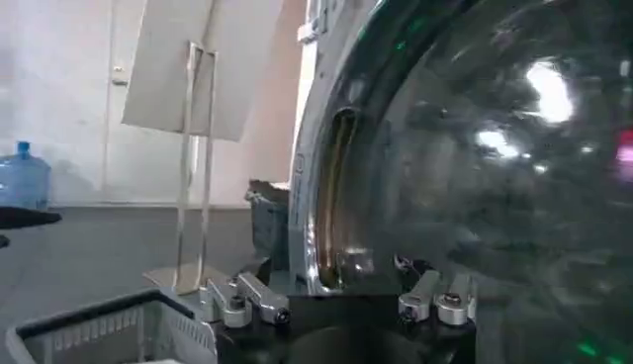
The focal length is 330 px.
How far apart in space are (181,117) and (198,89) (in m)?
0.14

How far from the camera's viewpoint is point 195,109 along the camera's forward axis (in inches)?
57.73

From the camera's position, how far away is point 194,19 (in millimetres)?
1343

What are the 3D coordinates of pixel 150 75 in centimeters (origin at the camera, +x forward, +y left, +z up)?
(129.6, 67.6, 44.9)

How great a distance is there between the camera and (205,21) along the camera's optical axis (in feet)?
4.52

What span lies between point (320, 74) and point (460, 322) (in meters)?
0.35

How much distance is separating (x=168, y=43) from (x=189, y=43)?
0.09 m

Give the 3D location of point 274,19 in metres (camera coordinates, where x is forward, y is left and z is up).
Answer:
(1.607, 0.227, 0.833)

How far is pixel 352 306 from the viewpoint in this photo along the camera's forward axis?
0.15 meters

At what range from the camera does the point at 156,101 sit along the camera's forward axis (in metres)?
1.34

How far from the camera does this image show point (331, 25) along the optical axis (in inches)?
15.72

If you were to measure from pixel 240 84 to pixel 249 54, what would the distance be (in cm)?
14.7

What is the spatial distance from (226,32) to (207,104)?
0.33m

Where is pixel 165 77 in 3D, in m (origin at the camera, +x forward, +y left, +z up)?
(1.338, 0.636, 0.455)

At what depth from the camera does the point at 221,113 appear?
5.160 ft

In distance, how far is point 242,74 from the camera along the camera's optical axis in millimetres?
1593

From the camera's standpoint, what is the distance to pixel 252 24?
1.54 metres
